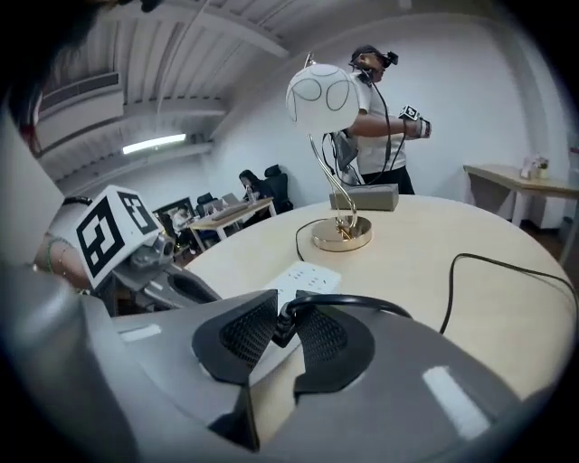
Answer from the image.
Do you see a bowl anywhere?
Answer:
nope
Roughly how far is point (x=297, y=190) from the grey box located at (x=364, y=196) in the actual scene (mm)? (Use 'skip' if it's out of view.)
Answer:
1609
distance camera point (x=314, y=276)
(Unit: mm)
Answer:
195
